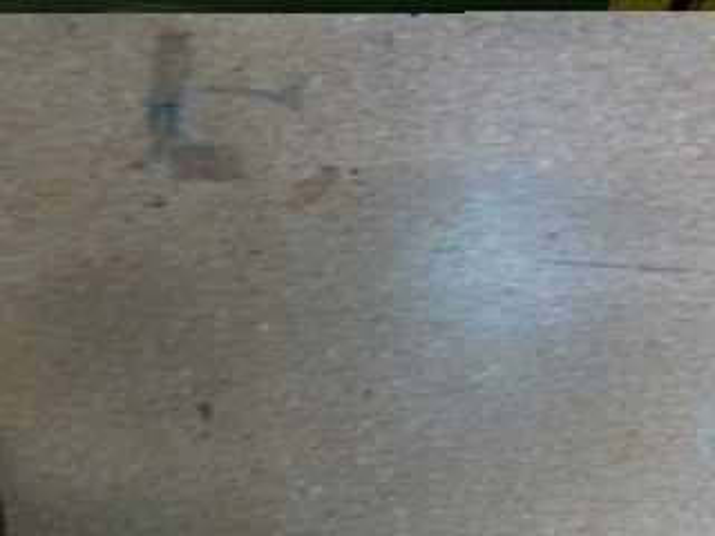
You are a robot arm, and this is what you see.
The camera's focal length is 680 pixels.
- depth reading for point (18,224): 22.7 cm
- camera depth of point (615,61): 20.1 cm
- point (443,177) depth: 21.4 cm
- point (644,83) / point (211,465) distance: 19.5 cm
- camera depth of point (90,295): 23.4 cm
- point (347,458) depth (from camera): 24.9 cm
- point (211,465) distance to camera: 25.2 cm
